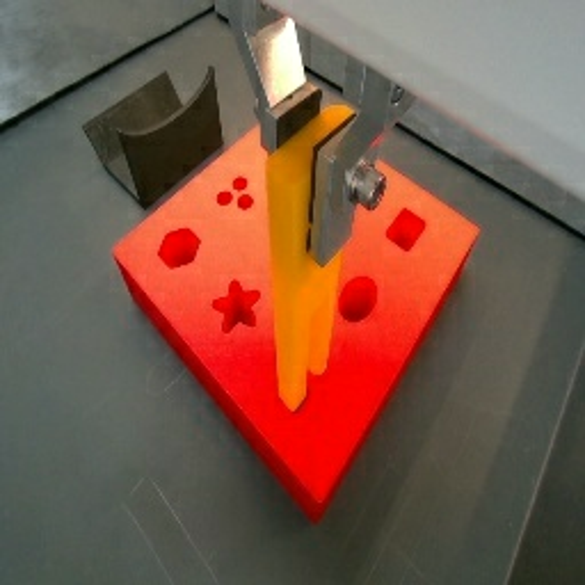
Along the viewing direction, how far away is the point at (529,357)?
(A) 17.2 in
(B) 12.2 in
(B) 12.2 in
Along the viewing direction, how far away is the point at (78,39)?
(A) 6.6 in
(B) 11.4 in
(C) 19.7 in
(C) 19.7 in
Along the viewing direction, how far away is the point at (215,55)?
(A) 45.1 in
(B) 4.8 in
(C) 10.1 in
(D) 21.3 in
(D) 21.3 in
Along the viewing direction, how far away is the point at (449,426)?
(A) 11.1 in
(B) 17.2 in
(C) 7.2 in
(A) 11.1 in
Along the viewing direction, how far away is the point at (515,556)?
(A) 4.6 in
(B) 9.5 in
(B) 9.5 in
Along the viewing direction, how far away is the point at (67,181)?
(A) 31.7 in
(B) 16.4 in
(B) 16.4 in
